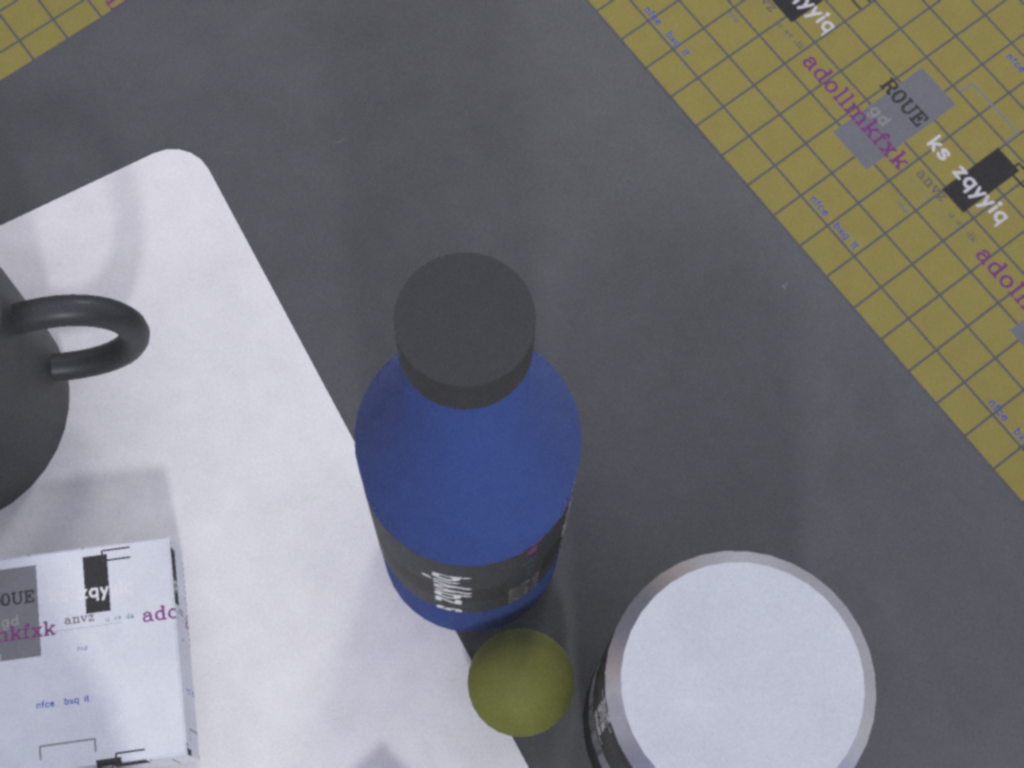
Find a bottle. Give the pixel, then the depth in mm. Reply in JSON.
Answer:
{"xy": [468, 447], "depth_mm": 391}

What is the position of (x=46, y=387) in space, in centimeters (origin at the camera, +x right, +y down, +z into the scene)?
(-15.4, 0.1, 55.4)

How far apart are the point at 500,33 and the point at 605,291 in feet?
0.362

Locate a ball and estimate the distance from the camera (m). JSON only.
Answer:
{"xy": [520, 682], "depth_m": 0.524}

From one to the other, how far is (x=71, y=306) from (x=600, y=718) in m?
0.204

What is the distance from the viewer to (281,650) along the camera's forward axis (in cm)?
56.0

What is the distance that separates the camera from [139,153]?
0.614 meters

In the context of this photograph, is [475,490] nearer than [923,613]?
Yes

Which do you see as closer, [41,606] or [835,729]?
[835,729]

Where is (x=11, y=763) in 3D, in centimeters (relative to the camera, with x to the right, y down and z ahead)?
(-15.7, 11.9, 52.2)

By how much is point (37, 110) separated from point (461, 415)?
1.042 feet

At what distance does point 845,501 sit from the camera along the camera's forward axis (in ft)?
1.901

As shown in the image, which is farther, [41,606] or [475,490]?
[41,606]

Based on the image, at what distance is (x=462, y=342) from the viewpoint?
1.147ft

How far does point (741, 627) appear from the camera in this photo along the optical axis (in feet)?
1.493

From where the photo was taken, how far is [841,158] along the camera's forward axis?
1604 mm

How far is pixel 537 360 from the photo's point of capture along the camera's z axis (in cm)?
42.8

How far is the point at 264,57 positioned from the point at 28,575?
21.3 centimetres

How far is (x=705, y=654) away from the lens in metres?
0.453
